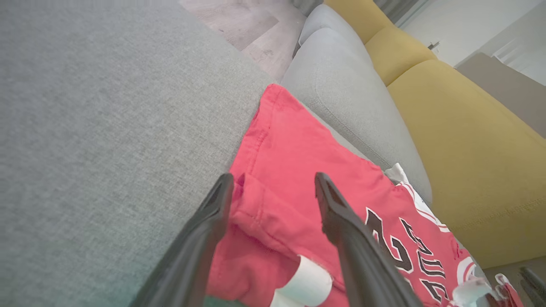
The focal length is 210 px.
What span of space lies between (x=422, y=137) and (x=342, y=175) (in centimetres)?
88.3

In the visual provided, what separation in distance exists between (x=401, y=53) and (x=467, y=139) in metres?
1.049

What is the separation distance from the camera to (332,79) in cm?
58.9

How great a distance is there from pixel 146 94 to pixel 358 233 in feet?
0.518

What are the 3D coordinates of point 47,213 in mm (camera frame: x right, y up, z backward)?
(-97, -22, -85)

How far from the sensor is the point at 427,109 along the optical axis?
982 millimetres

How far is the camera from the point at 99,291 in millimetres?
83

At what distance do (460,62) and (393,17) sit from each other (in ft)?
6.282

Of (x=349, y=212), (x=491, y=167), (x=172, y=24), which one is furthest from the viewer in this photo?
(x=491, y=167)

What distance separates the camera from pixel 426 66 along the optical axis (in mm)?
1200

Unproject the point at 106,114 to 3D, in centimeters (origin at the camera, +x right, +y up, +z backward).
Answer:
(-9.9, 2.9, -12.1)

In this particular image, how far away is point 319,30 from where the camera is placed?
119.5cm

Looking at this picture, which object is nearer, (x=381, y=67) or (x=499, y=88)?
(x=499, y=88)

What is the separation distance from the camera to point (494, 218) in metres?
0.556

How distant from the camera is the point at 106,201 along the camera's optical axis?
0.100 meters

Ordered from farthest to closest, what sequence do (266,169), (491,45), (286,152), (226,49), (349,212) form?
(491,45) > (226,49) > (286,152) > (266,169) > (349,212)

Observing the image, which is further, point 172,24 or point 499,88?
point 499,88

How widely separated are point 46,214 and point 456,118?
1135 mm

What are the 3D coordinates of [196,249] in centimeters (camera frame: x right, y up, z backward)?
(-2.4, -2.7, -6.5)

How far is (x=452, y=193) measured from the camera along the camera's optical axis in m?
0.662

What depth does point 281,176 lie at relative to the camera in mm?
176

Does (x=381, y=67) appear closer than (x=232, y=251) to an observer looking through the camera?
No

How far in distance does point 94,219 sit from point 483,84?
175.3 cm
